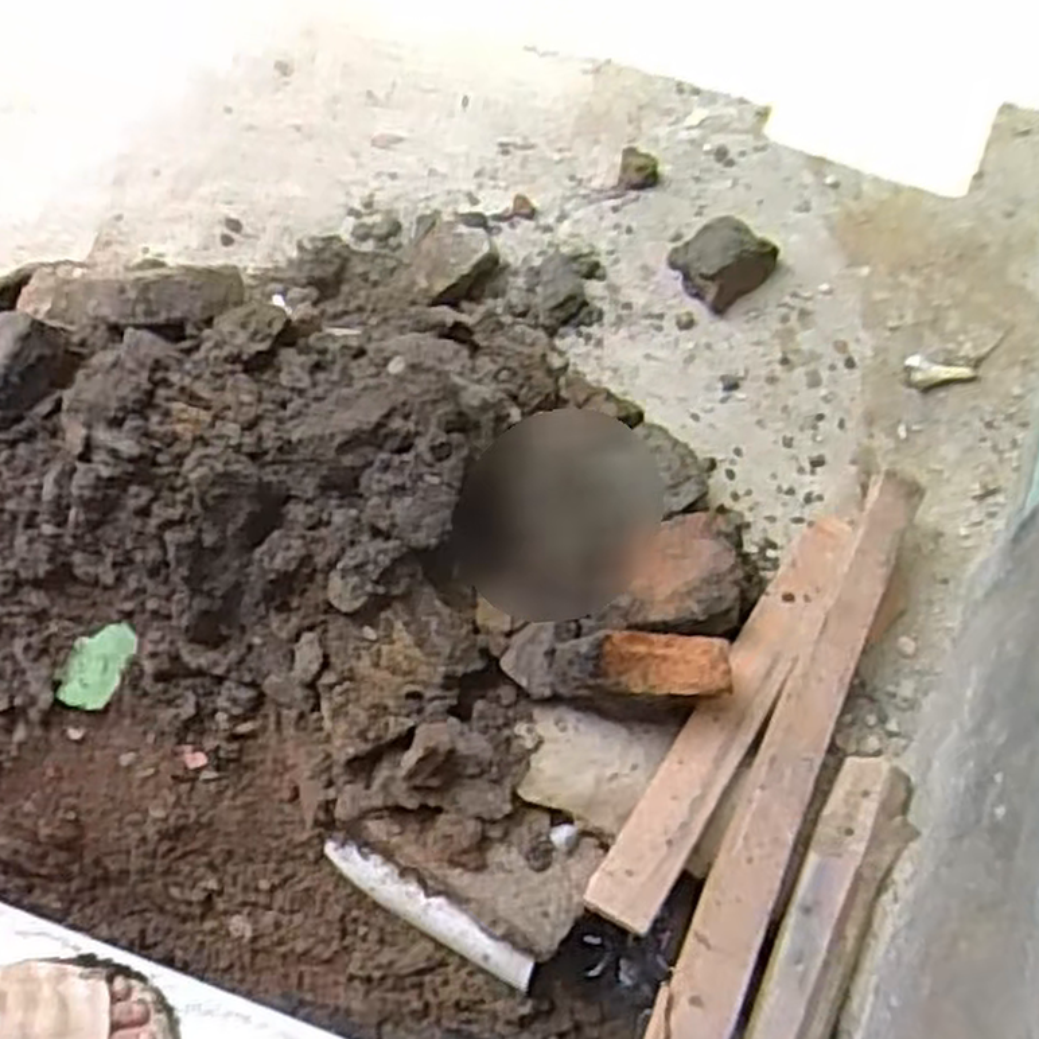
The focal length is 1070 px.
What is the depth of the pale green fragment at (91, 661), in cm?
96.8
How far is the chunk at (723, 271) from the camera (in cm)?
115.4
